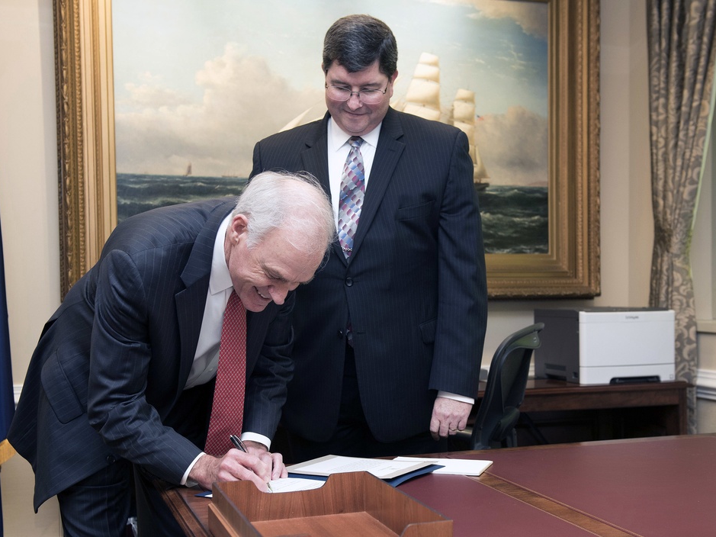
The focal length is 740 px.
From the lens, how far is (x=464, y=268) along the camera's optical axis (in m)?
2.16

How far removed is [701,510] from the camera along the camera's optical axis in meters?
1.33

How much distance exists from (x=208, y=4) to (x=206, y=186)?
81 cm

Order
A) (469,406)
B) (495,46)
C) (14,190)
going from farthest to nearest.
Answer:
(495,46)
(14,190)
(469,406)

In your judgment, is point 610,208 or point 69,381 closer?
point 69,381

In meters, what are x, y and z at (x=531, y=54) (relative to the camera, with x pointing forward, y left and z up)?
(3.86, -0.90, 1.11)

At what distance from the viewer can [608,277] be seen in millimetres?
4065

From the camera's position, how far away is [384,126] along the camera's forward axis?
2286 millimetres

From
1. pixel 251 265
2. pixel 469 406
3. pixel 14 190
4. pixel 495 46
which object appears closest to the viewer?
pixel 251 265

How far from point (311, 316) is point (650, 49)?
249 centimetres

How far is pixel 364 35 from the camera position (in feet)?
6.90

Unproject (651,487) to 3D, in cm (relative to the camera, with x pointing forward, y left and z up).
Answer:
(149, -59, -44)

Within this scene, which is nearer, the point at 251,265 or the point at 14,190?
the point at 251,265

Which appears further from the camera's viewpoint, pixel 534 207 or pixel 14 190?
pixel 534 207

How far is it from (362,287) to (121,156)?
1.63 meters

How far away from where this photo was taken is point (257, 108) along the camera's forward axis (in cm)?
343

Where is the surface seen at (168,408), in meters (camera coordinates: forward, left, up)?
(1.76, 0.45, -0.33)

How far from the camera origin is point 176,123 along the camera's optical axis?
331 centimetres

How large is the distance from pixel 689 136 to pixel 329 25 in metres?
1.77

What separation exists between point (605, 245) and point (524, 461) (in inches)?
101

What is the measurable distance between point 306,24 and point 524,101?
1.19 m

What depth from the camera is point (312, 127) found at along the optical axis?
2356 mm

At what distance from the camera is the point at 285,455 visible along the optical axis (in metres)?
3.11
